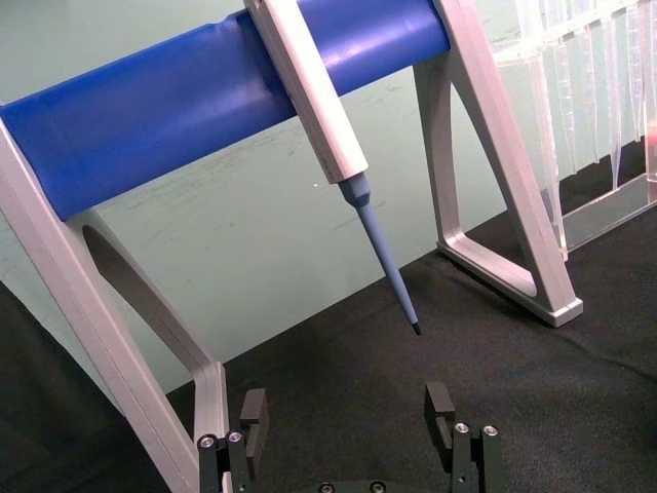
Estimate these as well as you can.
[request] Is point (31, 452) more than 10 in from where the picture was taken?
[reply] yes
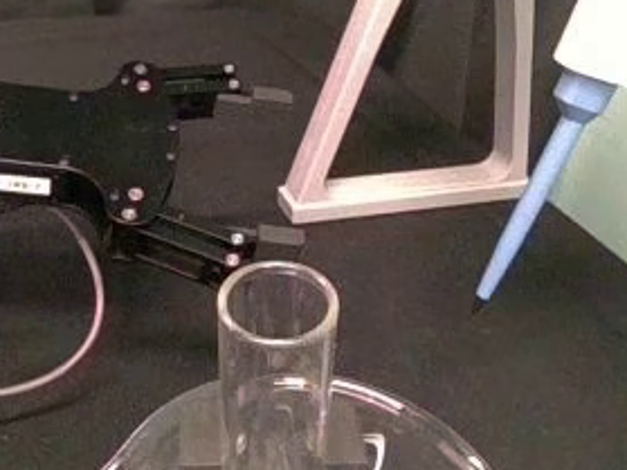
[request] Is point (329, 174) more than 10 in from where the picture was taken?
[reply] yes
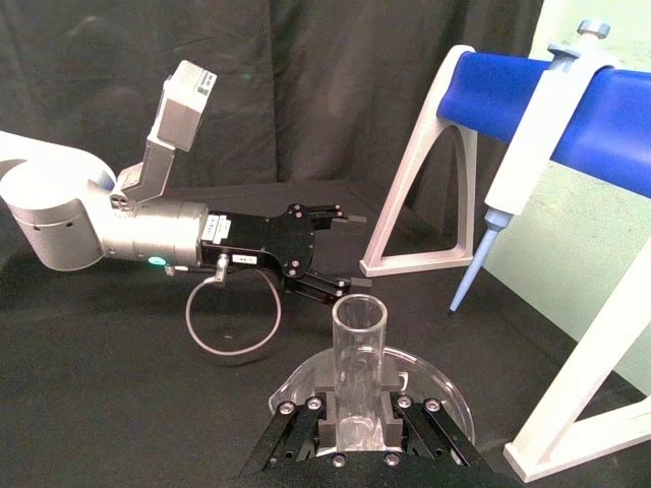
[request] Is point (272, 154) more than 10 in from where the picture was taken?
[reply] yes
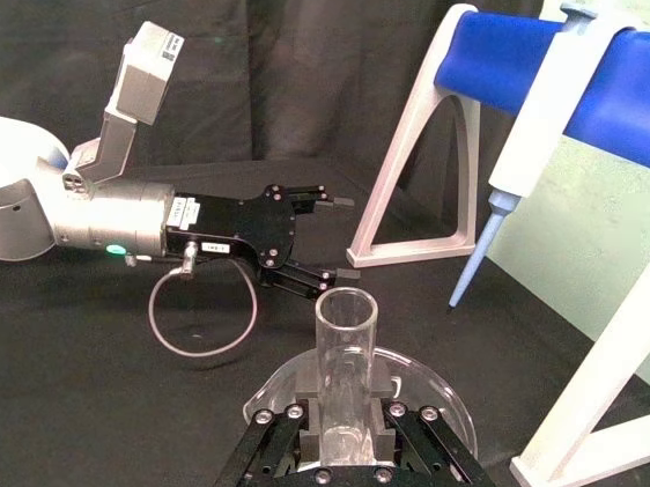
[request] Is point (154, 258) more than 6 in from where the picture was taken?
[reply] yes
